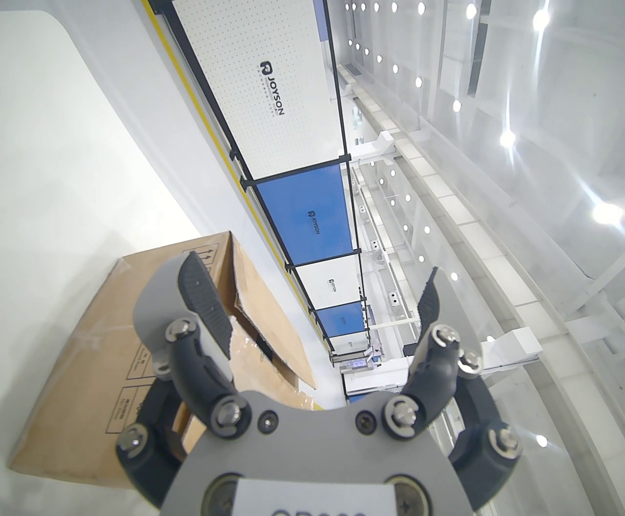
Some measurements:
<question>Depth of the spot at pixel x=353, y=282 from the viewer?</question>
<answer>About 383 cm.</answer>
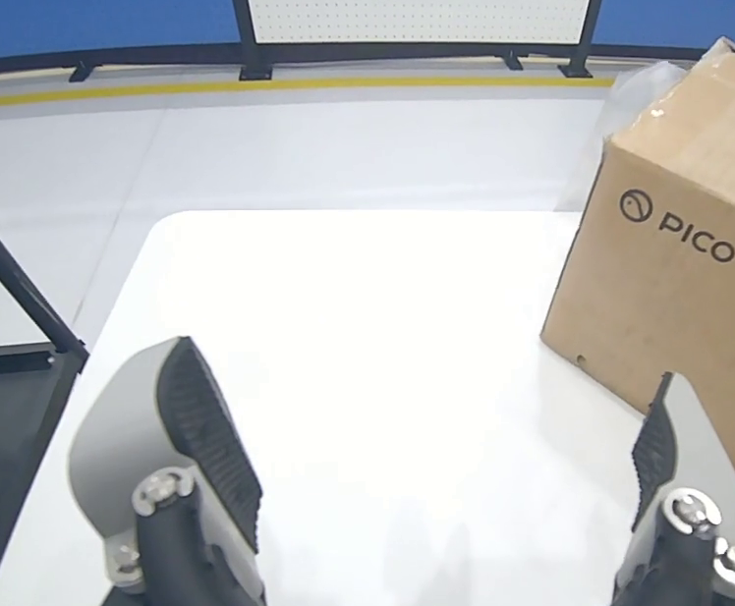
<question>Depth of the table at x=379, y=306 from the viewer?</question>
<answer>About 38 cm.</answer>
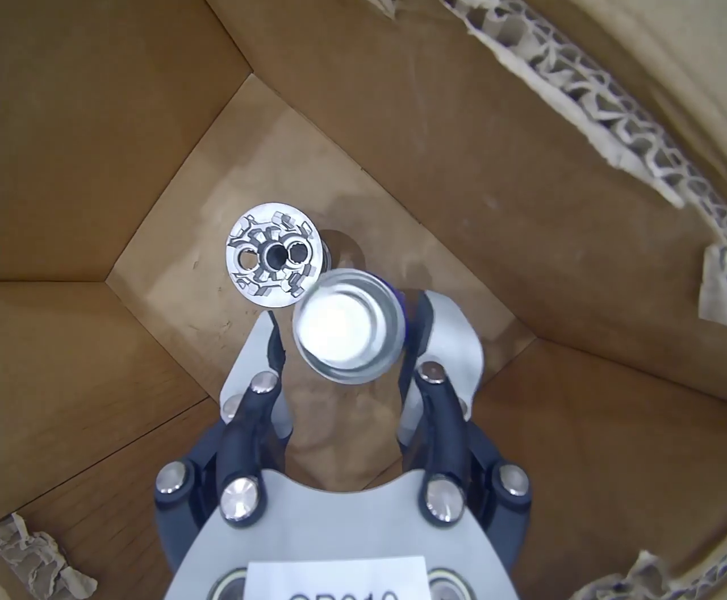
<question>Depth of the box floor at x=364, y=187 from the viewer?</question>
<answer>About 20 cm.</answer>
